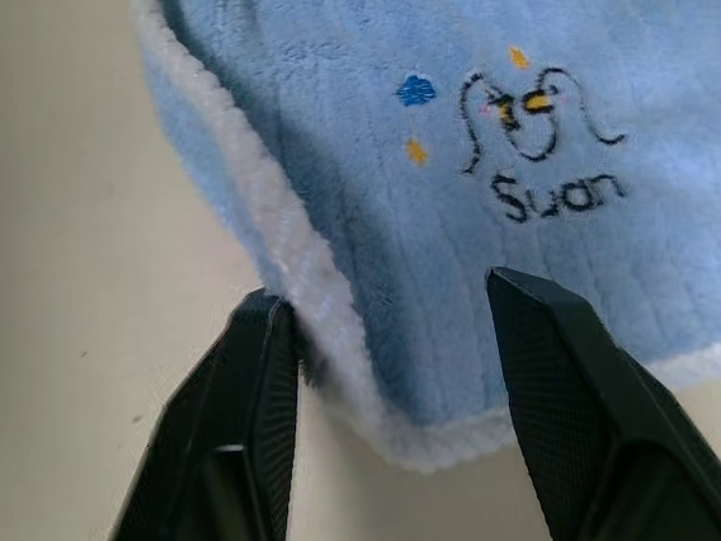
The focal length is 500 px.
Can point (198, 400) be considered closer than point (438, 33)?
Yes

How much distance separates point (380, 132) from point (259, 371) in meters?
0.073

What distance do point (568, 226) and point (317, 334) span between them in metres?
0.078

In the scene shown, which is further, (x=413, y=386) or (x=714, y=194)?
(x=714, y=194)

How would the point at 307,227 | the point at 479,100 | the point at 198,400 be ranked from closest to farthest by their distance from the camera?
the point at 198,400
the point at 307,227
the point at 479,100

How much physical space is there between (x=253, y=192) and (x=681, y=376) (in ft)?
0.370

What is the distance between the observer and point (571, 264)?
0.128m

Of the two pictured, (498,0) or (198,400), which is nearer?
(198,400)

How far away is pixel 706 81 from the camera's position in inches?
5.96

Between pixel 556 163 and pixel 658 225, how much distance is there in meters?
0.032

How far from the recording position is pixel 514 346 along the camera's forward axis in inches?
3.46

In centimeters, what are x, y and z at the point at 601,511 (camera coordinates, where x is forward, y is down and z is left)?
(6.4, 3.0, -3.0)

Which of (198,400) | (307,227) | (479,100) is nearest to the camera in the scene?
(198,400)

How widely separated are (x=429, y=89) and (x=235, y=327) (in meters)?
0.086

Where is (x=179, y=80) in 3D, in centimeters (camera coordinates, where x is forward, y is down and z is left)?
(10.4, -4.0, 3.8)

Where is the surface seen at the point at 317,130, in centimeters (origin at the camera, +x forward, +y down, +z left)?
(11.6, -3.3, 1.0)

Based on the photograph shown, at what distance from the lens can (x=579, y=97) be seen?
143 mm

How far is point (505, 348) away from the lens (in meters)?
0.093

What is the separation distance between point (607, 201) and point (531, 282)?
0.205ft

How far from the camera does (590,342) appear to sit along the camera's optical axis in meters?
0.070

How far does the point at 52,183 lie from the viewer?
11.7 cm

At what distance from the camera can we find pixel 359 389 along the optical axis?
0.091 metres

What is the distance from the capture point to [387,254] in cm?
11.3
